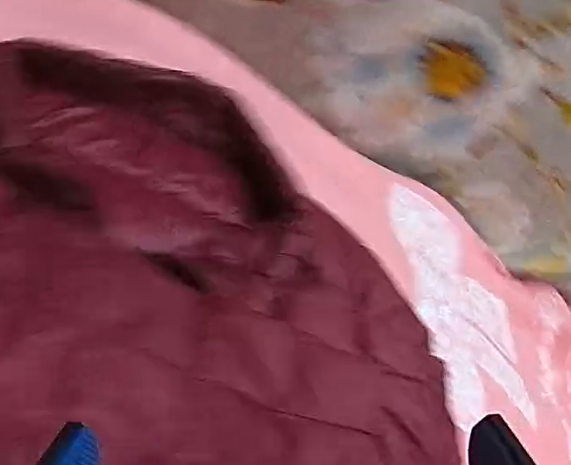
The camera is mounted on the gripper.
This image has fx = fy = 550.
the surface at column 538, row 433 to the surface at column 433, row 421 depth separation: 13.5 cm
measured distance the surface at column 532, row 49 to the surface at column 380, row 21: 14.6 cm
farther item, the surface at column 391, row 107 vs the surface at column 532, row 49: the surface at column 391, row 107
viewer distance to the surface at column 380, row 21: 45.3 cm
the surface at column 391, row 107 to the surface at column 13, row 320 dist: 41.7 cm
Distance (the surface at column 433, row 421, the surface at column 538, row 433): 22.0 cm
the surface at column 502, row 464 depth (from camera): 9.0 cm
